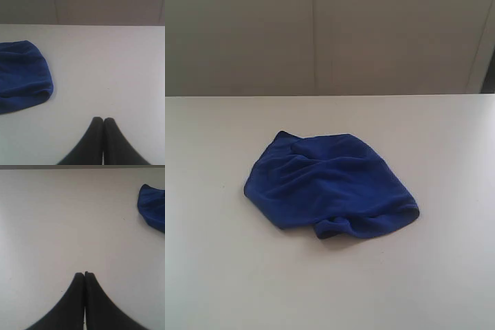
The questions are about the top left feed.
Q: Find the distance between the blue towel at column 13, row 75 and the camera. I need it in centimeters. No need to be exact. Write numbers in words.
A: forty-two centimetres
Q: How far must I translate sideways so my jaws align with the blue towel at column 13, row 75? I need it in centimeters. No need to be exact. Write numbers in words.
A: twenty centimetres to the left
